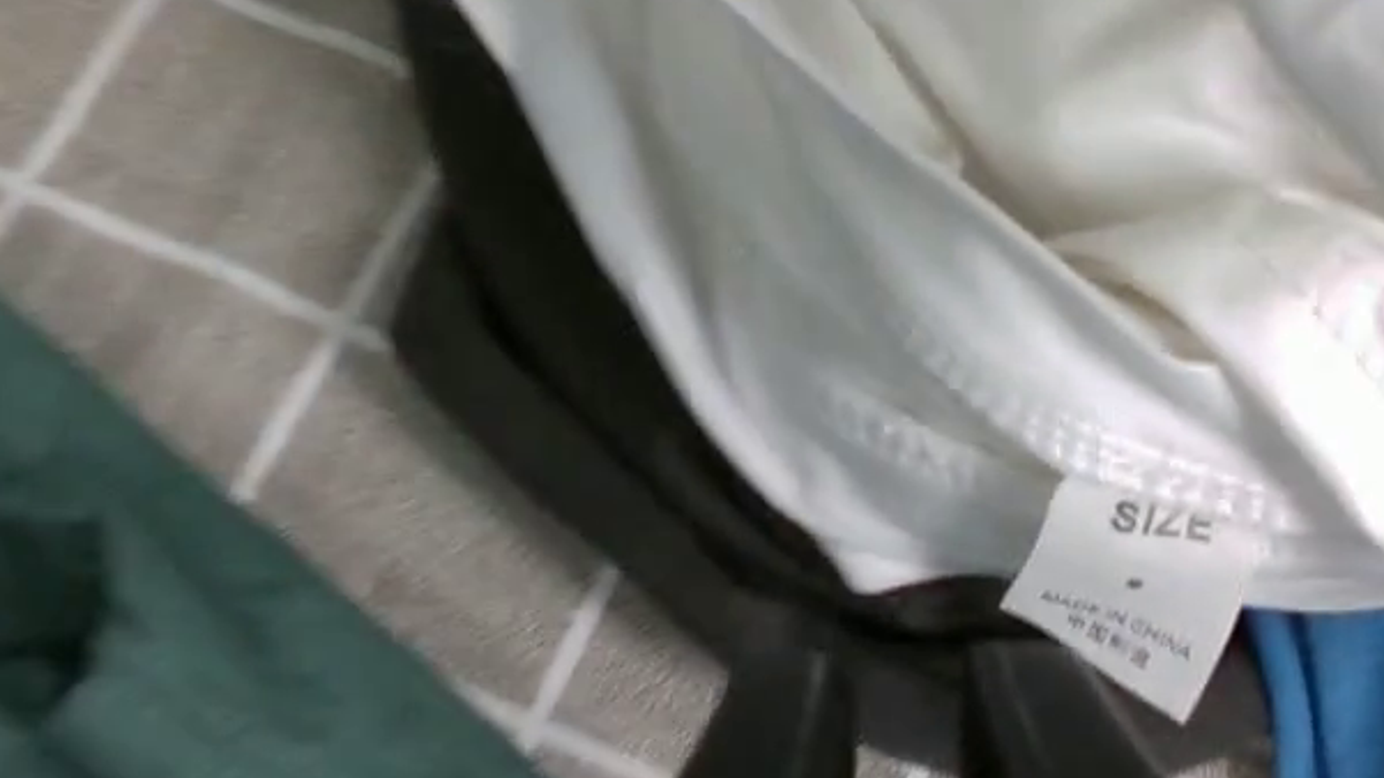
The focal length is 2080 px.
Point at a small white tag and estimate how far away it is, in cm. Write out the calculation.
Position in the image: (1134, 576)
Edge pixels: (1040, 540), (1229, 635)
Span in the image = sqrt((1229 - 1040)**2 + (635 - 540)**2) = 212 px
Actual span ~ 2.3 cm
Depth = focal length * actual span / span in the image = 2080 * 2.3 / 212 = 22.6 cm
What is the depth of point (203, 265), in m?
0.277
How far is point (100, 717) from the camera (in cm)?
23.6
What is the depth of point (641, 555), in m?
0.257
